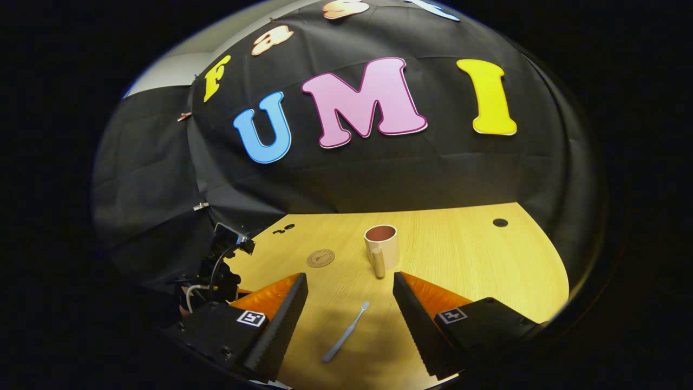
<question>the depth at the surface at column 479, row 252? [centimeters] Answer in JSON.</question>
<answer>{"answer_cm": 31.0}</answer>
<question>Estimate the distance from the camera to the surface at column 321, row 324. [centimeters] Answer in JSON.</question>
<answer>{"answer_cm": 25.4}</answer>
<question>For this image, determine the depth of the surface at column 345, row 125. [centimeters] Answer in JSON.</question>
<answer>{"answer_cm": 50.1}</answer>
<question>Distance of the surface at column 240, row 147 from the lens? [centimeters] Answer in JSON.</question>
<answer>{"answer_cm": 63.4}</answer>
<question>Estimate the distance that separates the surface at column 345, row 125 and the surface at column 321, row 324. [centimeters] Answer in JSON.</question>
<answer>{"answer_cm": 59.3}</answer>
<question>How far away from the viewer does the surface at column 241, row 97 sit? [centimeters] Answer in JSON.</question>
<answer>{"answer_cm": 49.9}</answer>
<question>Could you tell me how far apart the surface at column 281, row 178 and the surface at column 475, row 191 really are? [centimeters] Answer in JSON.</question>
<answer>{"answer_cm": 76.4}</answer>
